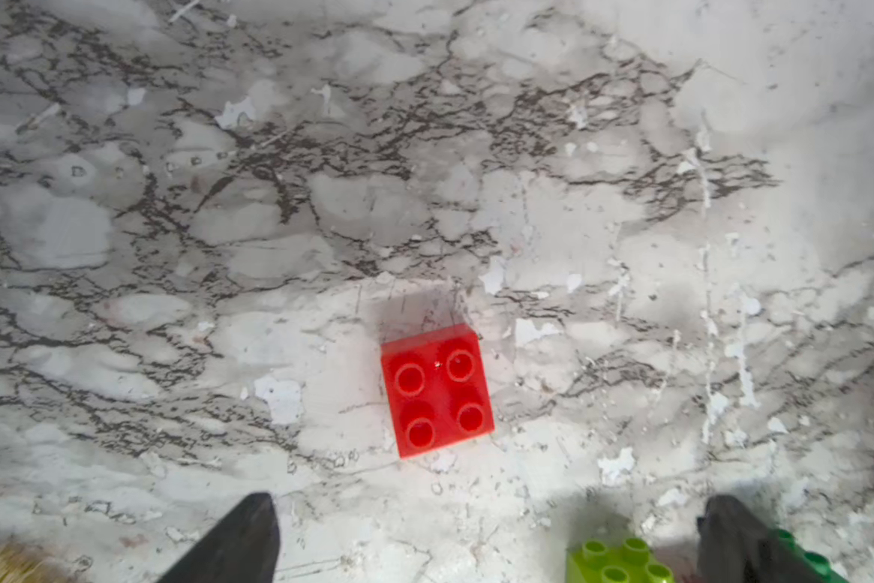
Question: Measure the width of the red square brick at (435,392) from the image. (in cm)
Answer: 3.1 centimeters, roughly.

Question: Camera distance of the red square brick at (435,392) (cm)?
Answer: It's roughly 16.0 centimeters from the lens.

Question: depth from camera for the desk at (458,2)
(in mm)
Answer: Its depth is about 183 millimeters.

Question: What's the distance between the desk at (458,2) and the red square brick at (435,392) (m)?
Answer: That's roughly 0.128 meters.

